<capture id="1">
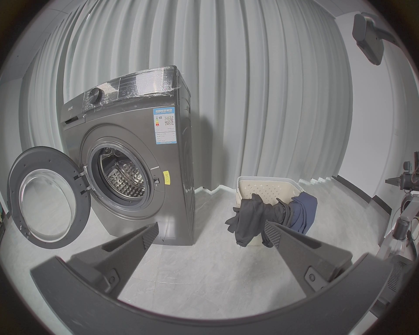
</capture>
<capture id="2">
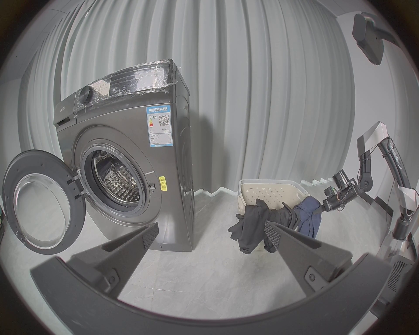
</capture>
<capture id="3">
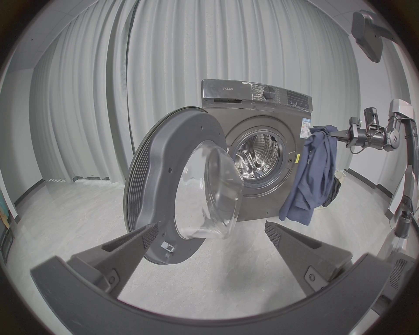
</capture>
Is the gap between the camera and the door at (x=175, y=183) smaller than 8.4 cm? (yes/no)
No
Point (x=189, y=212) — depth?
22.2 cm
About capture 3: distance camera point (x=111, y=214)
73.5 cm
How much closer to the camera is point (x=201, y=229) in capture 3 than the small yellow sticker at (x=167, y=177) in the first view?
16.0 cm
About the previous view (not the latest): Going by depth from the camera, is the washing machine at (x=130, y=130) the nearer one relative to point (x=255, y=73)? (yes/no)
Yes
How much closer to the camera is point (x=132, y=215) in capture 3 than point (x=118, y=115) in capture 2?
11.1 cm
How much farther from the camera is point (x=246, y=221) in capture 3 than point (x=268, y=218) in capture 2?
36.7 cm
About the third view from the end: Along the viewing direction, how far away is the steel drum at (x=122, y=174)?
69.0 cm
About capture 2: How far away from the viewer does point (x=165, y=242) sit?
49.2 cm
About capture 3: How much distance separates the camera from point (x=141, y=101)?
87.4 cm
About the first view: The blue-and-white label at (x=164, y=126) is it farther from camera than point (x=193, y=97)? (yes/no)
No
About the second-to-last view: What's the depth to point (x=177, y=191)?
36.6 cm
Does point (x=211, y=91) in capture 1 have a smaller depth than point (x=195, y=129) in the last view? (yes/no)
No
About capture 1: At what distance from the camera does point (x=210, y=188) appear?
110.1 cm
